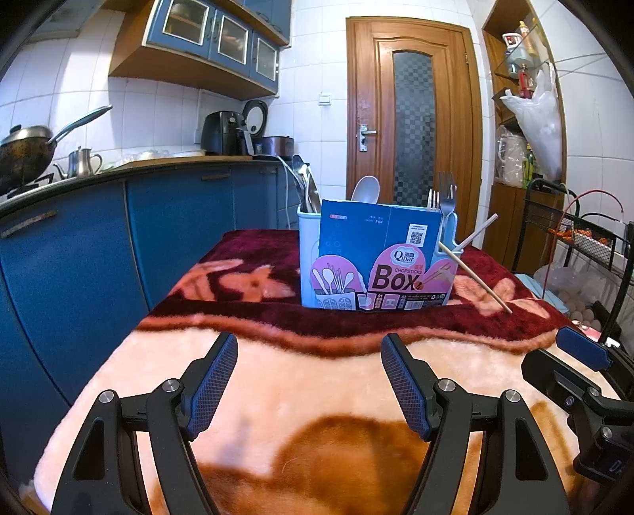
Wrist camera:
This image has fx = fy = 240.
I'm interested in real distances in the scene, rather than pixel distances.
range the spot at pixel (x=404, y=130) to the spot at pixel (x=209, y=152): 1.132 meters
3D distance between the spot at pixel (x=344, y=243) and the spot at pixel (x=377, y=278): 0.049 meters
estimated depth of the spot at pixel (x=344, y=243): 0.235 meters
